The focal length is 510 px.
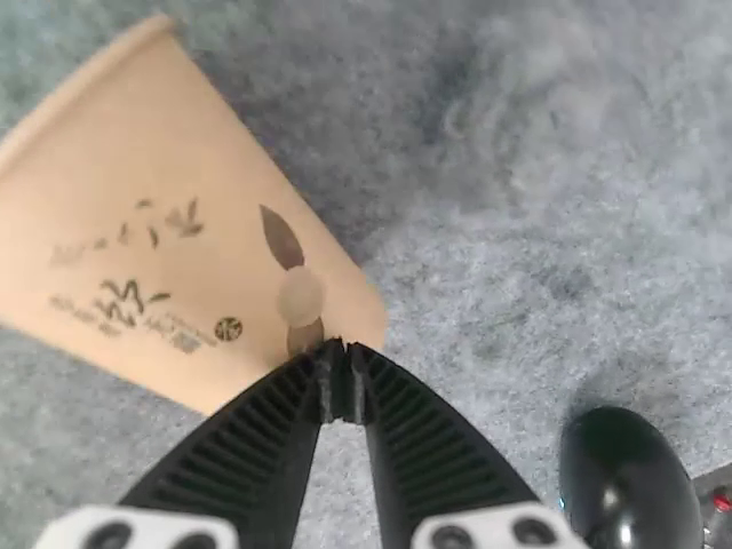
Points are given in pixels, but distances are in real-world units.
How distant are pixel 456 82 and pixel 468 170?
24mm

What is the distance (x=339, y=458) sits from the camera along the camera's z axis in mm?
188

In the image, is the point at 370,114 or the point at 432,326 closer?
the point at 370,114

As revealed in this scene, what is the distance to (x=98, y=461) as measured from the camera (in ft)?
0.604

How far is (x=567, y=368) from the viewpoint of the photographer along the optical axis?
0.583ft

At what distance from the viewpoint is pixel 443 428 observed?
0.326ft

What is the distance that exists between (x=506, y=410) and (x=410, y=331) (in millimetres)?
47

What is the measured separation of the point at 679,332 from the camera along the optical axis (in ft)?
0.572

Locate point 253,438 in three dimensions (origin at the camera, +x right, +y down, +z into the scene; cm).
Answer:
(-2.3, 3.0, 9.5)

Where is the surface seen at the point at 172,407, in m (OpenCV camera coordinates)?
(-0.070, 0.045, 0.177)

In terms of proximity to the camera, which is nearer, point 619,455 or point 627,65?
point 627,65

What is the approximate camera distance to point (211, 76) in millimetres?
140

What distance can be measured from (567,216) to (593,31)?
0.051 metres

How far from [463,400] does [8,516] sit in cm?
17.6

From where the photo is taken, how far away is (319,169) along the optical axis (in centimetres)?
15.0

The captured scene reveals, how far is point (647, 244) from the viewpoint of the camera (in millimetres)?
162

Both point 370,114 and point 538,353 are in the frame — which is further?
point 538,353

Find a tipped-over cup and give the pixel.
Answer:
[172,263]
